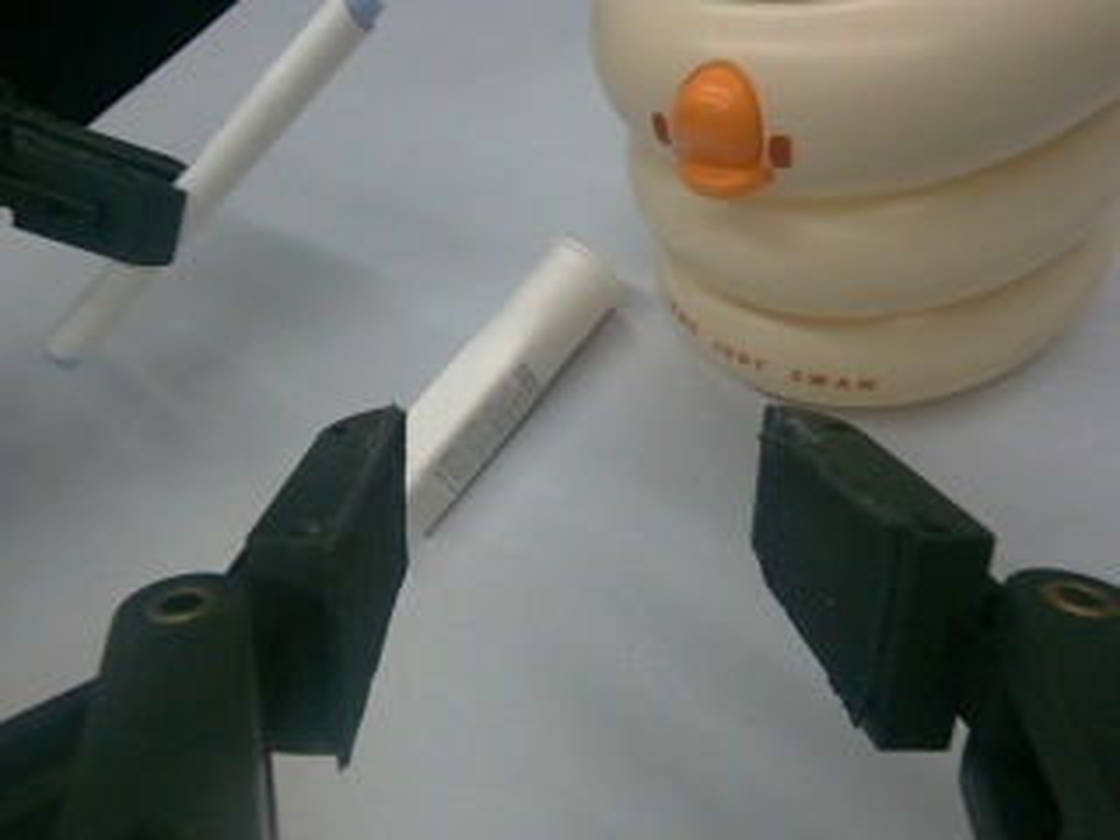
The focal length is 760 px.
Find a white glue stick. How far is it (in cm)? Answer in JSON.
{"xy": [477, 397], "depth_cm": 19.6}
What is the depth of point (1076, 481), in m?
0.155
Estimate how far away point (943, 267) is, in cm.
13.3
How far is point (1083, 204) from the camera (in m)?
0.130
